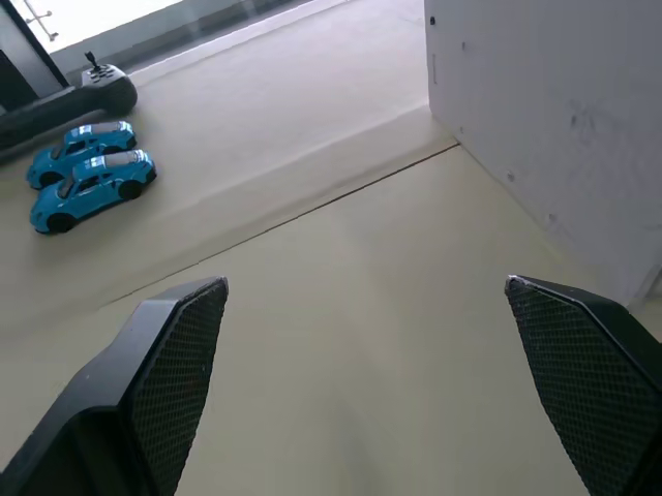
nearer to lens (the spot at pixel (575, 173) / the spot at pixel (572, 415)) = the spot at pixel (572, 415)
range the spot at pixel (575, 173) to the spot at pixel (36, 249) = 35.9 centimeters
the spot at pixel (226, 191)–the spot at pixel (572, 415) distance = 26.1 centimeters
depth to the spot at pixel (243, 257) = 24.4 centimeters
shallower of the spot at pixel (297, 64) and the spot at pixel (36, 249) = the spot at pixel (36, 249)
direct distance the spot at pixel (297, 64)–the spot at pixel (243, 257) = 25.4 centimeters
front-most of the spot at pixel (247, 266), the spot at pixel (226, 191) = the spot at pixel (247, 266)
